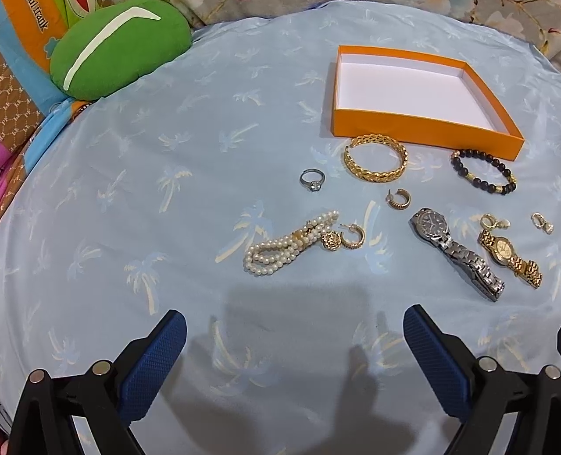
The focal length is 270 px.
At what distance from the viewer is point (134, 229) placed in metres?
0.218

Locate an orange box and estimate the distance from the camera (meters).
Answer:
(424, 132), 0.220 meters

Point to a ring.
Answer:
[312,179]

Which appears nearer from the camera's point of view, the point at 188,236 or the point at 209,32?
the point at 188,236

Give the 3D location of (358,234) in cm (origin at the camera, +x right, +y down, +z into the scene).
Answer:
(5.5, 0.5, 18.6)

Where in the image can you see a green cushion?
(117,47)

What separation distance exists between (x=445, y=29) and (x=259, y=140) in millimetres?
498

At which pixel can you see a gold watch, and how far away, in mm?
(509, 255), 149 mm

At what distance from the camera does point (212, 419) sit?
0.127m

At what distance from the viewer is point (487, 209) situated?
0.585 feet

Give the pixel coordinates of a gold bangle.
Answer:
(375, 157)

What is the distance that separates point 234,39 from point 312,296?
512mm

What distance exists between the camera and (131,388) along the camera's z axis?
6.2 centimetres

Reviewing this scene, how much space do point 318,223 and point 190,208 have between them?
11.1 cm

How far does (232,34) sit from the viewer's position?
0.444 metres

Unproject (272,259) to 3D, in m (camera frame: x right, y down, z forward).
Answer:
(-0.005, 0.021, 0.178)

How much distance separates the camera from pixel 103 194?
255mm

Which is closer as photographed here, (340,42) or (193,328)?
(193,328)

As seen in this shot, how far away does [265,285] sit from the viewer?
0.570 ft

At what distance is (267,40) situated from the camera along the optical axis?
0.429 meters

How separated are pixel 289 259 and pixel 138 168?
20.6 cm

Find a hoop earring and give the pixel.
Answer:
[351, 238]

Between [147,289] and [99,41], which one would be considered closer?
[147,289]
